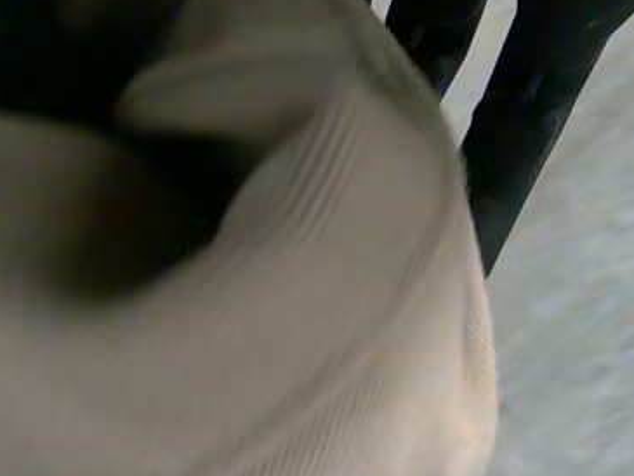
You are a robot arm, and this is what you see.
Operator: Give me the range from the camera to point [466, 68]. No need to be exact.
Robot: 25 inches
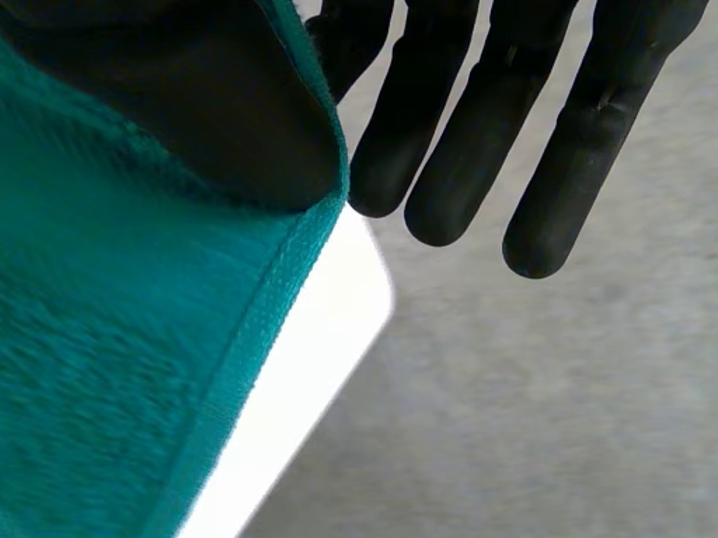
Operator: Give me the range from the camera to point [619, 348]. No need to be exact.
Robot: 27 inches
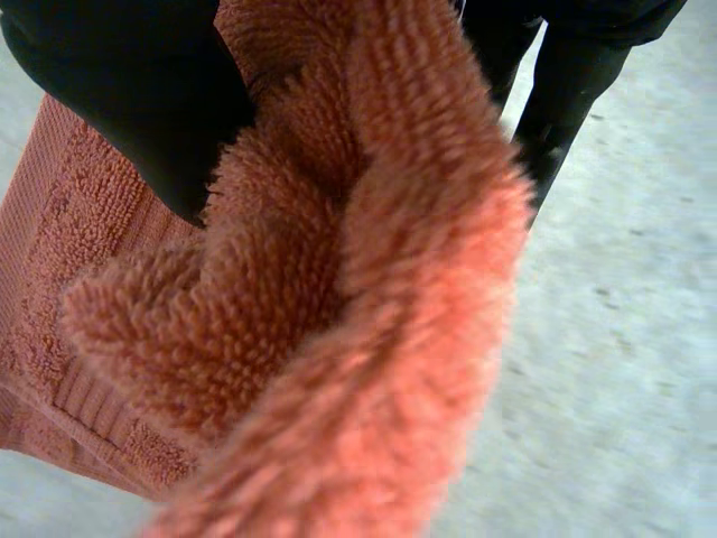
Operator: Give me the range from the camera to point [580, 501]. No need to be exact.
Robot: 20 inches
